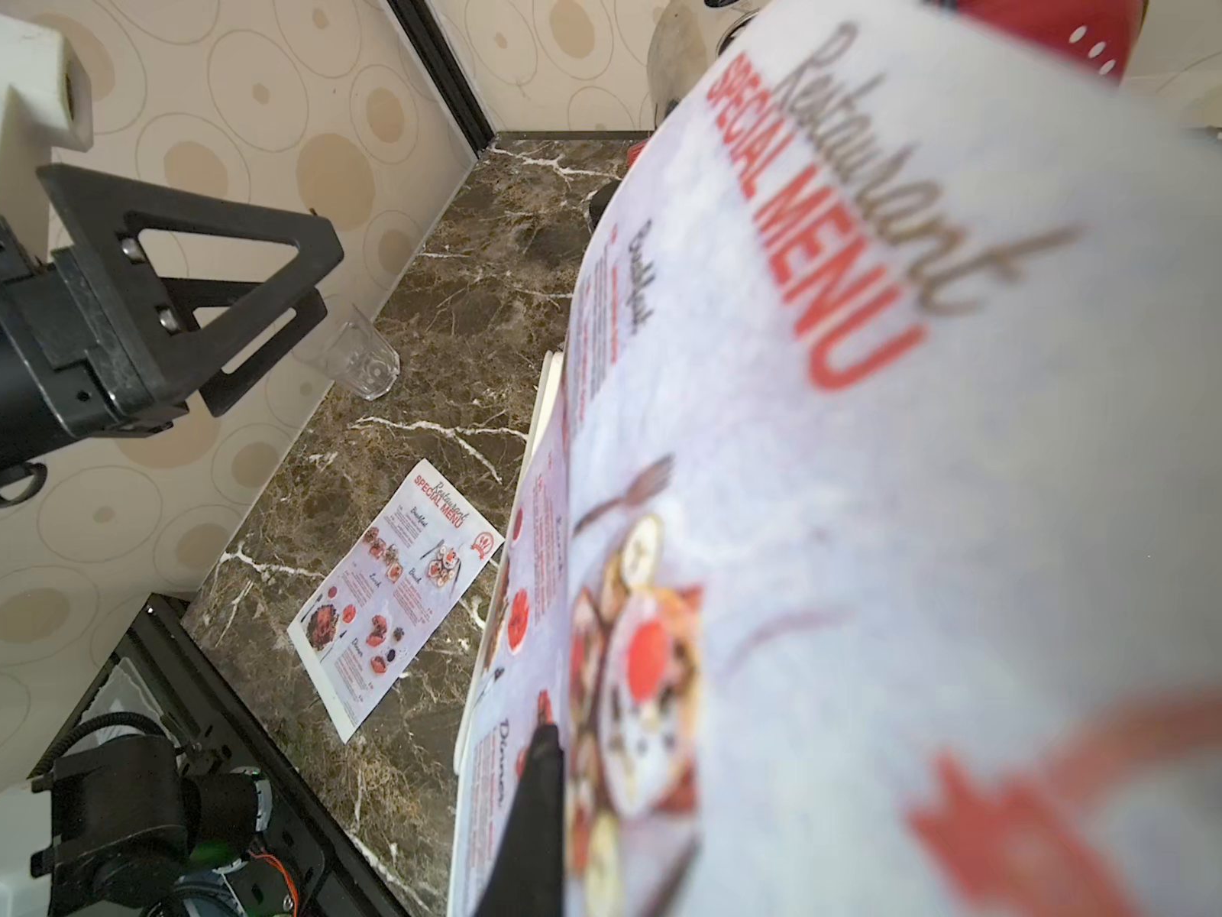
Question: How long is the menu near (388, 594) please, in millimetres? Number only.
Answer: 211

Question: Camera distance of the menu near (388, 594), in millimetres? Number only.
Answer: 483

